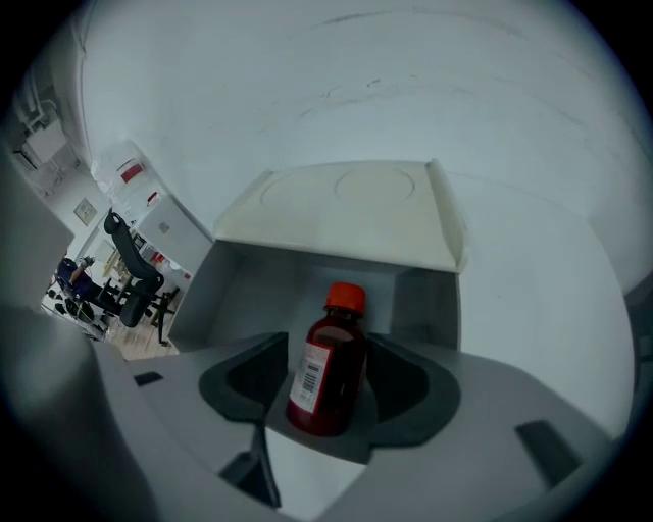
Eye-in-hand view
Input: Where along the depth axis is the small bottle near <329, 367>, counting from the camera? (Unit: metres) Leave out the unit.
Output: 0.081
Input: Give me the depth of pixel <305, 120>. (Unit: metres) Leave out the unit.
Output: 0.249
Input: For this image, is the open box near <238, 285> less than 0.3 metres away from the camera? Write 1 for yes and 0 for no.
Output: 1
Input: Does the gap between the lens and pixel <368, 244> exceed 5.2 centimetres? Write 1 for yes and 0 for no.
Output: 1
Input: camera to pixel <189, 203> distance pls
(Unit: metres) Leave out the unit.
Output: 0.650
